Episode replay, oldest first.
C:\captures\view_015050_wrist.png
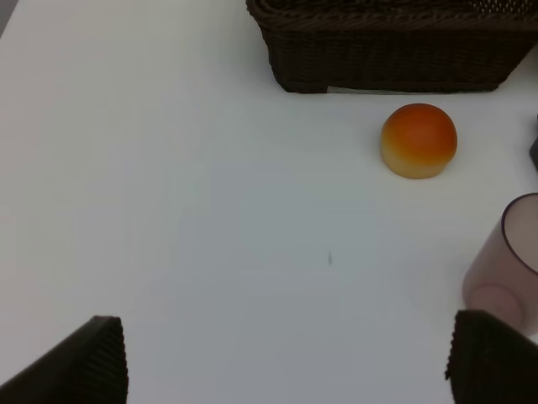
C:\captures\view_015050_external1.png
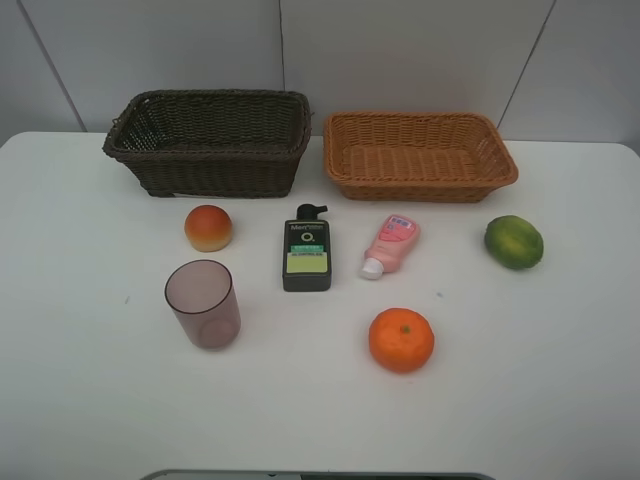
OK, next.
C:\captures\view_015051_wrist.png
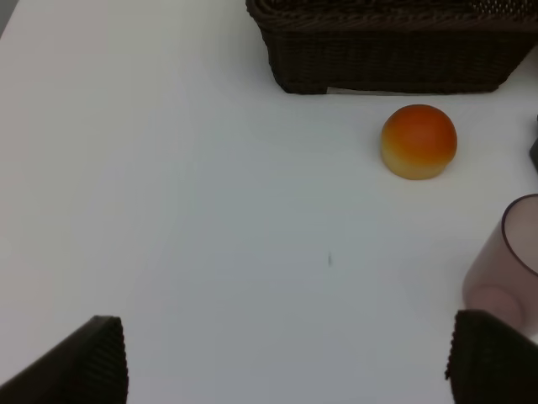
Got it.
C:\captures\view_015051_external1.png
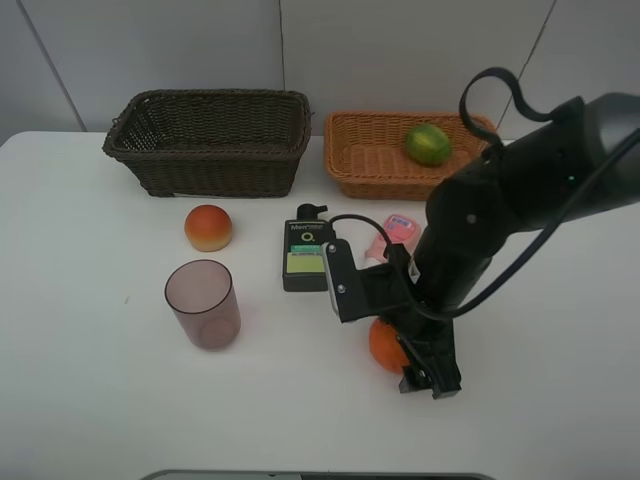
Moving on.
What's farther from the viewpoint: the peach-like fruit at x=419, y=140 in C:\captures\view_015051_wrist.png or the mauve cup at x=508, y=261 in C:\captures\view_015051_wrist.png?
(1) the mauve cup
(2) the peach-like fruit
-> (2)
